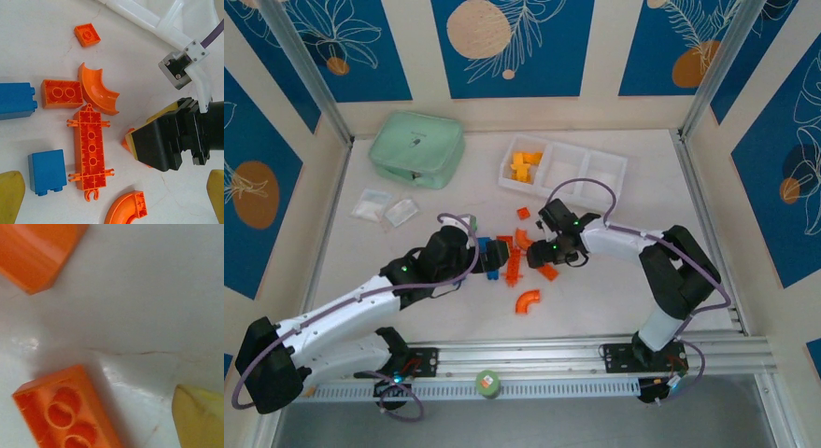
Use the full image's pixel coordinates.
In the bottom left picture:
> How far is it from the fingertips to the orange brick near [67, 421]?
About 18mm.
